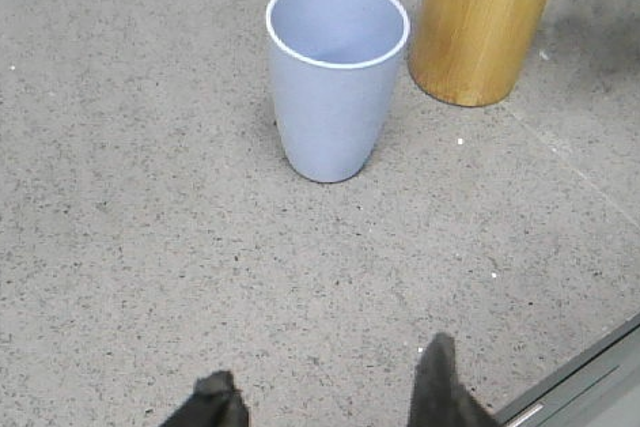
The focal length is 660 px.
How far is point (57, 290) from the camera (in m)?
0.377
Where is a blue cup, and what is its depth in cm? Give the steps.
Location: (339, 30)
Edge pixels: (271, 79), (394, 79)
Size in pixels = 394 − 271 = 123 px
Actual size ≈ 6.9 cm
Distance from the camera = focal length × actual size / size in pixels = 660 × 6.9 / 123 = 37.0 cm
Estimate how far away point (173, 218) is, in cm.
41.1
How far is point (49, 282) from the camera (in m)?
0.379
